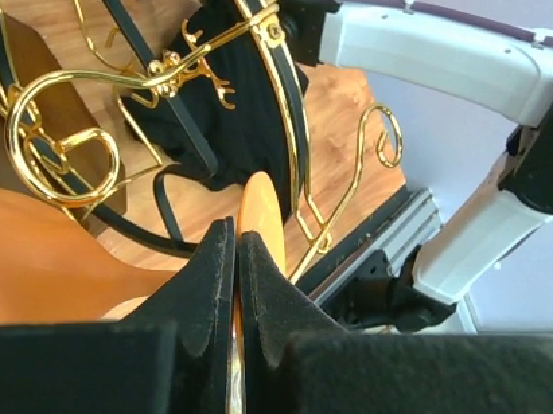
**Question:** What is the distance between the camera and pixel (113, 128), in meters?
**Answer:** About 0.499 meters from the camera.

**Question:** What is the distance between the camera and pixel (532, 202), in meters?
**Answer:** About 0.439 meters from the camera.

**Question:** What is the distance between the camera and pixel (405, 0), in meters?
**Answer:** About 0.412 meters from the camera.

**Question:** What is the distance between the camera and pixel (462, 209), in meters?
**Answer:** About 0.536 meters from the camera.

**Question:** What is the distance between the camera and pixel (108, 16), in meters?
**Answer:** About 0.514 meters from the camera.

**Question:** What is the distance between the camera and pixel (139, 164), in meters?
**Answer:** About 0.515 meters from the camera.

